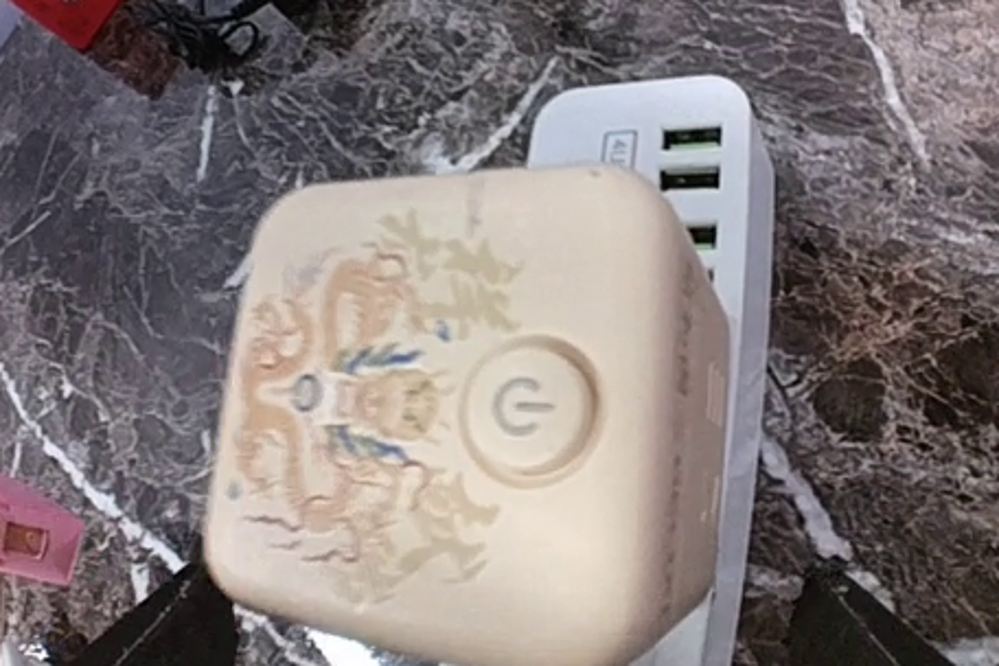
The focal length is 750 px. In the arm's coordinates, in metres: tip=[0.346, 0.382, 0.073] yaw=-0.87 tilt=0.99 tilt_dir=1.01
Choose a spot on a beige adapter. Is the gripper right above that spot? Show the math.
Beige adapter: pixel (467, 474)
Spot straight below the gripper: (514, 616)
Error right in the image ≈ 0.009 m, ignoring height (the point only appears left of the landing spot because of the viewpoint)
Error up in the image ≈ 0.016 m
Image right, in the arm's axes = (cos(yaw), sin(yaw)) = (cos(-0.87), sin(-0.87)) = (0.645, -0.764)
Image up, in the arm's axes = (-sin(yaw), cos(yaw)) = (0.764, 0.645)
Move = error right · image right + error up · image up = 0.009 · (0.645, -0.764) + 0.016 · (0.764, 0.645) = (0.018, 0.003) m
Target = tip + move = (0.346, 0.382) + (0.018, 0.003) = (0.364, 0.385) m
Distance to move = √(0.018² + 0.003²) = 0.018 m
Lined up (within 0.02 m)? 0.018 < 0.02, so yes
